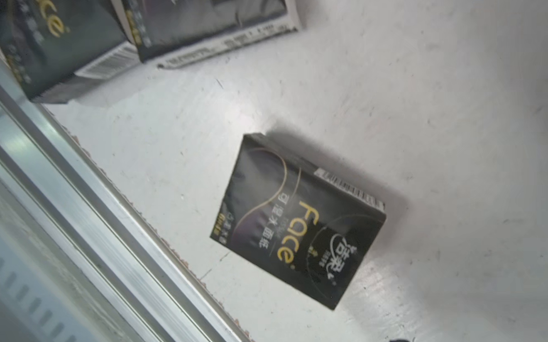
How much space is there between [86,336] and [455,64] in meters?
0.24

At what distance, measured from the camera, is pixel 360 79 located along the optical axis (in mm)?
107

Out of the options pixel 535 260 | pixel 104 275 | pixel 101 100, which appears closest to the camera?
pixel 535 260

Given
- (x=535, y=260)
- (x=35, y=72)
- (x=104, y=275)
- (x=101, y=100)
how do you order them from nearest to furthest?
(x=535, y=260)
(x=35, y=72)
(x=101, y=100)
(x=104, y=275)

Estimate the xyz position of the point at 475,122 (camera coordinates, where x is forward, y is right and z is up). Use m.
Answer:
(0.097, 0.074, 0.017)

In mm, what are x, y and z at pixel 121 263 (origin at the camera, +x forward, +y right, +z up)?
(166, -87, -50)

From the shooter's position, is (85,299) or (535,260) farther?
(85,299)

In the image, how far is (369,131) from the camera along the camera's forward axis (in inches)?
4.33

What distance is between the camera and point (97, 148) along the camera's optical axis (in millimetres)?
154

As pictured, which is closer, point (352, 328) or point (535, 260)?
point (535, 260)

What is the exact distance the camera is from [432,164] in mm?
104

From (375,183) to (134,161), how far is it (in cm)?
11.8

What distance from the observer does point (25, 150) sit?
0.554 feet

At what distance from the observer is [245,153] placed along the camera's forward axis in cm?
10.6

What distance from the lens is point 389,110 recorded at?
4.17 inches

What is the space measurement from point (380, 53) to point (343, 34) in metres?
0.01

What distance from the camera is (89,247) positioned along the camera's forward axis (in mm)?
172

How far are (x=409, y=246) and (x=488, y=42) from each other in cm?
7.6

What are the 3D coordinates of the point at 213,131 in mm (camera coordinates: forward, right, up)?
(130, -26, 16)

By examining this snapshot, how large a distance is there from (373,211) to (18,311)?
233mm

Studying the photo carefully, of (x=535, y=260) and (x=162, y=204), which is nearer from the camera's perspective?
(x=535, y=260)

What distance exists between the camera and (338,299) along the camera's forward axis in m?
0.10

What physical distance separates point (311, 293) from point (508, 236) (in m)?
0.08
